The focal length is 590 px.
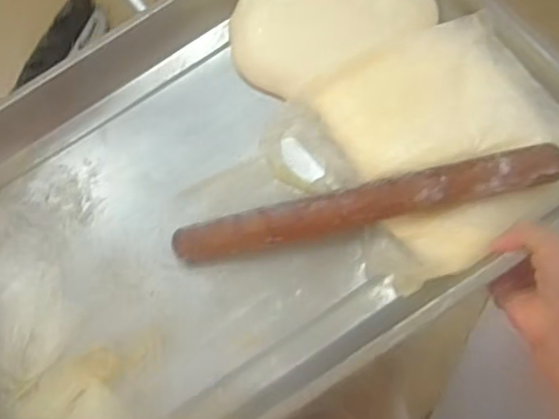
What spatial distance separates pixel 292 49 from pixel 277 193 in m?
0.139

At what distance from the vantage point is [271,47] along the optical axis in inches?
22.87

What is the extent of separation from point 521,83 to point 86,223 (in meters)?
0.416

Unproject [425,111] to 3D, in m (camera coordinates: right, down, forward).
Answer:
(0.124, -0.084, 0.530)

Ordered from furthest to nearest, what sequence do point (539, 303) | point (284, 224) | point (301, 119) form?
1. point (301, 119)
2. point (284, 224)
3. point (539, 303)

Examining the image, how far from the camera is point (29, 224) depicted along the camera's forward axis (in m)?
0.547

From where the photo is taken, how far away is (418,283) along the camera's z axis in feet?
1.685

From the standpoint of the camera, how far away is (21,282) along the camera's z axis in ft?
1.729

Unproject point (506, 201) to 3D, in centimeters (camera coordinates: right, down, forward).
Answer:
(18.1, -0.6, 50.1)

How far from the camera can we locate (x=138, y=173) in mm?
585

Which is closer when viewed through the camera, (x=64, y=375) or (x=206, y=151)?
(x=64, y=375)

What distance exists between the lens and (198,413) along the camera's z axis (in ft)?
1.651

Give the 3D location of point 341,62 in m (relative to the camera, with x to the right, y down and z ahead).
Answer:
(0.055, -0.135, 0.556)

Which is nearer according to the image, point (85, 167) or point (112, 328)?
point (112, 328)

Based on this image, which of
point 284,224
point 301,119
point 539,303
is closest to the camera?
point 539,303

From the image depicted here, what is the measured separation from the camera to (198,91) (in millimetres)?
602

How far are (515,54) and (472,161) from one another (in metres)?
0.122

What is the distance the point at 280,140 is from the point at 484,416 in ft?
2.496

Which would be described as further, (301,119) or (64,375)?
(301,119)

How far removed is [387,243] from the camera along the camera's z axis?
0.533 m

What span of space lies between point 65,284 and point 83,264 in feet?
0.081

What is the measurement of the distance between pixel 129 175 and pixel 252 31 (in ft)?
0.618

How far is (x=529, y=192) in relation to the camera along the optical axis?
499 mm
